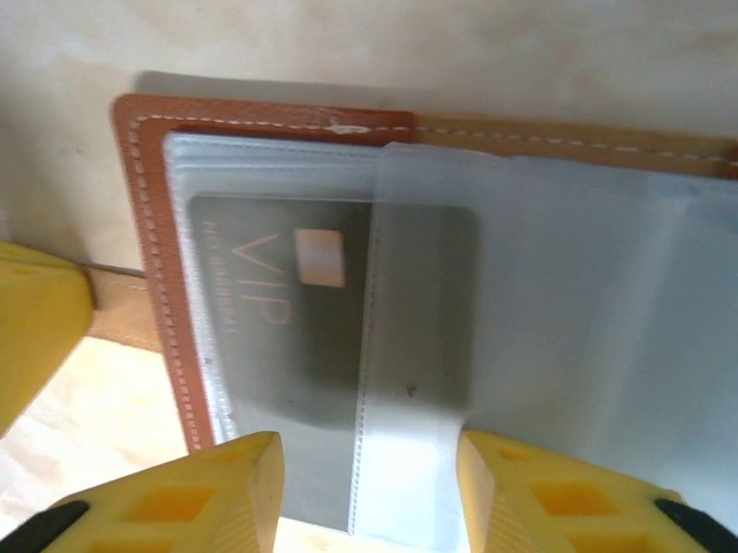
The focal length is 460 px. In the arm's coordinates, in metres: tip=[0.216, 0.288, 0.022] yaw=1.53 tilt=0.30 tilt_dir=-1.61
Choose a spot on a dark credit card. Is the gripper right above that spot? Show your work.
Dark credit card: at (307, 316)
Spot straight below the gripper: (379, 432)
Gap right in the image ≈ -0.014 m
Gap up in the image ≈ 0.027 m
Image right, in the arm's axes = (cos(yaw), sin(yaw)) = (cos(1.53), sin(1.53)) = (0.041, 0.999)
Image up, in the arm's axes = (-sin(yaw), cos(yaw)) = (-0.999, 0.041)
Move = gap right × image right + gap up × image up = -0.014 × (0.041, 0.999) + 0.027 × (-0.999, 0.041) = (-0.028, -0.013) m
Target = tip + move = (0.216, 0.288) + (-0.028, -0.013) = (0.188, 0.275) m
Length of the move = √((-0.028)² + (-0.013)²) = 0.031 m
Lined up (within 0.02 m)? 0.031 ≥ 0.02, so no
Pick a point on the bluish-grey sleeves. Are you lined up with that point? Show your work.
Bluish-grey sleeves: at (554, 300)
Spot straight below the gripper: (379, 432)
Gap right in the image ≈ 0.031 m
Gap up in the image ≈ 0.036 m
Image right, in the arm's axes = (cos(yaw), sin(yaw)) = (cos(1.53), sin(1.53)) = (0.041, 0.999)
Image up, in the arm's axes = (-sin(yaw), cos(yaw)) = (-0.999, 0.041)
Move = gap right × image right + gap up × image up = 0.031 × (0.041, 0.999) + 0.036 × (-0.999, 0.041) = (-0.035, 0.032) m
Target = tip + move = (0.216, 0.288) + (-0.035, 0.032) = (0.181, 0.320) m
Length of the move = √((-0.035)² + 0.032²) = 0.047 m
Lined up (within 0.02 m)? 0.047 ≥ 0.02, so no
